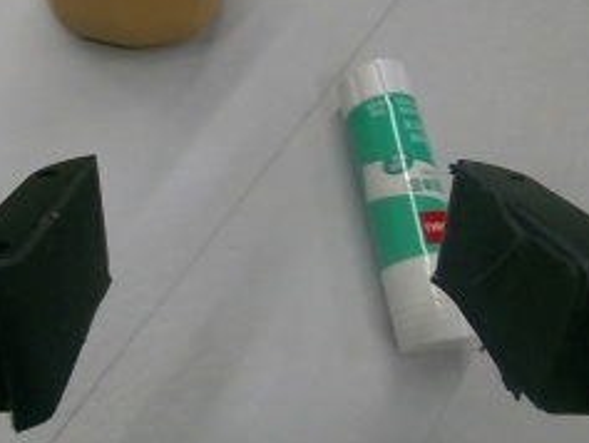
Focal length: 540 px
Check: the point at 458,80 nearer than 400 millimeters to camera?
yes

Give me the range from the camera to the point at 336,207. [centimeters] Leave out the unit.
19.2

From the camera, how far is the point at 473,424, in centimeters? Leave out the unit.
16.9

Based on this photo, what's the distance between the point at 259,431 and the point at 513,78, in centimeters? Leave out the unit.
16.6

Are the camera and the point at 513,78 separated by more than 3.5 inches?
yes

